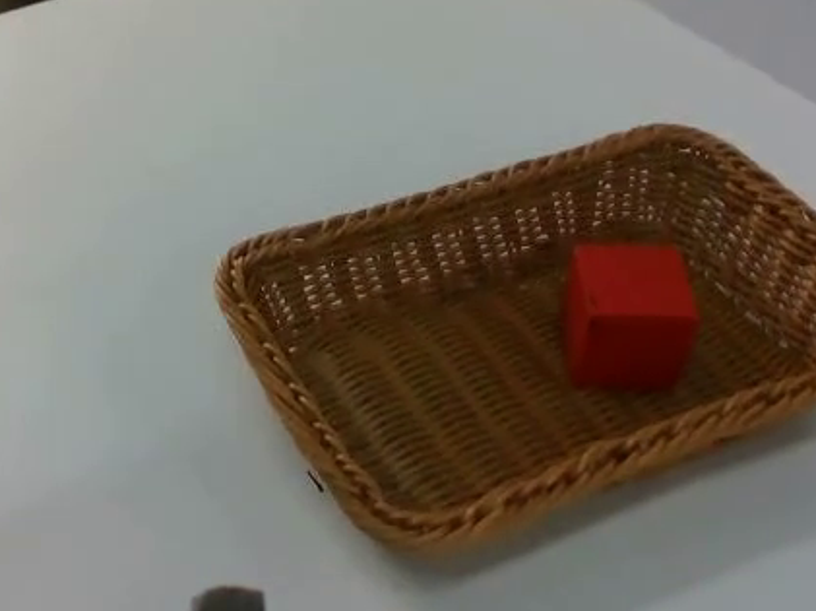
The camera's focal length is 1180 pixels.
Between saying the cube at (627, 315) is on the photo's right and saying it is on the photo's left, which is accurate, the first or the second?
The first
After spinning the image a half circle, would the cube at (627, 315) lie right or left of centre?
Left
